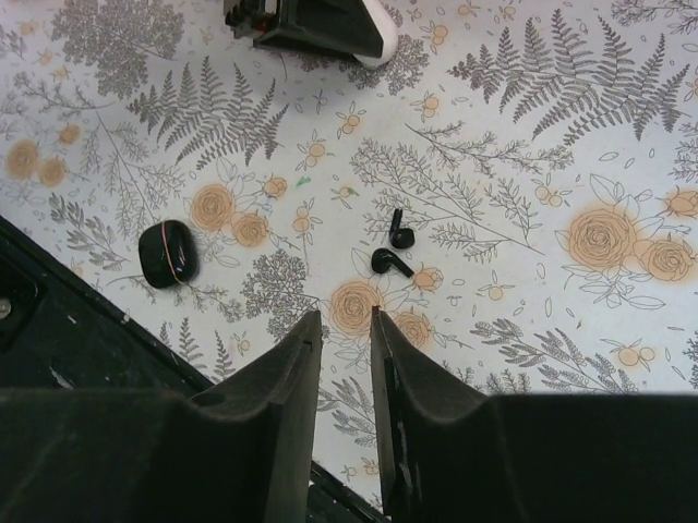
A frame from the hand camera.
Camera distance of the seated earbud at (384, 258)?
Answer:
30.2 cm.
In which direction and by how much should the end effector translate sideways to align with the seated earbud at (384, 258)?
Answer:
2.5 cm to the right or so.
